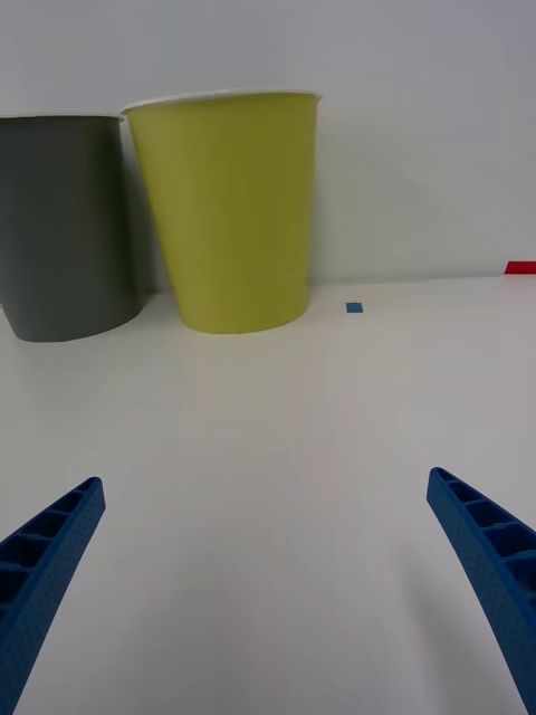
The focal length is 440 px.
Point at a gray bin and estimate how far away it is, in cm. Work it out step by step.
Position in the image: (66, 251)
Edge pixels: (70, 116), (70, 339)
Size in pixels = 339 − 116 = 223 px
Physical size ≈ 23.0 cm
Distance from the camera = focal length × physical size ÷ size in pixels = 440 × 23.0 ÷ 223 = 45.4 cm
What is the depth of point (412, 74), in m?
0.509
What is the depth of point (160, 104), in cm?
37.6
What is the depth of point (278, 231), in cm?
44.3
